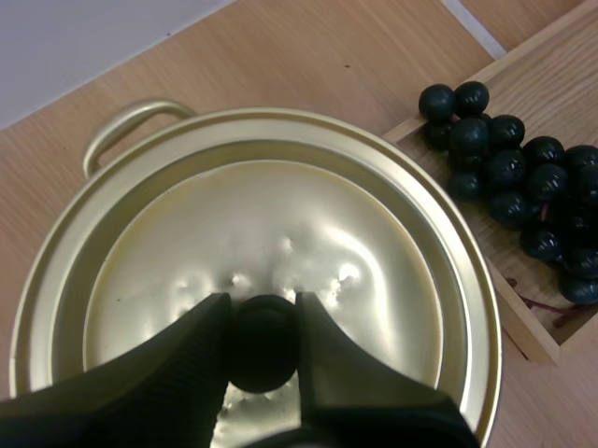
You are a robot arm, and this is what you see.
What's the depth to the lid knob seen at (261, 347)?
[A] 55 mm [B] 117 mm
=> [B]
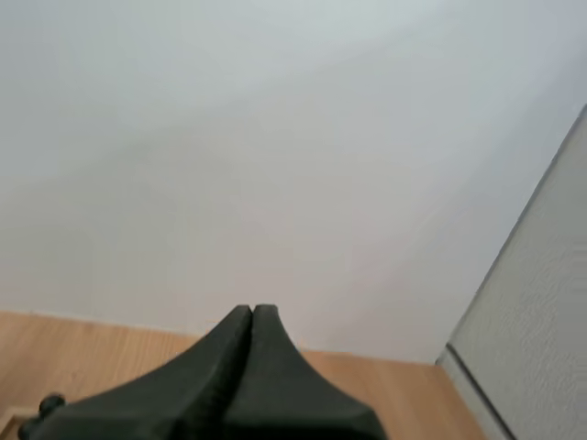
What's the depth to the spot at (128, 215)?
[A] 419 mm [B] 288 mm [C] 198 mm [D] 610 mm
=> [A]
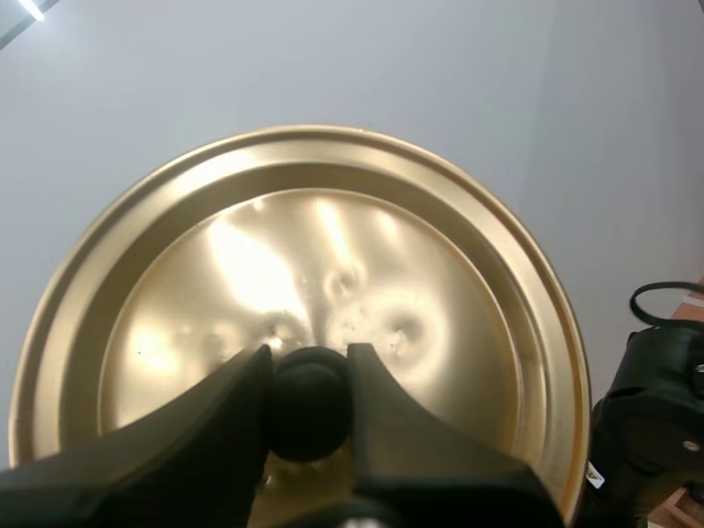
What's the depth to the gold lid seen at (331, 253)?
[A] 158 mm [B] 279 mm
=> [A]
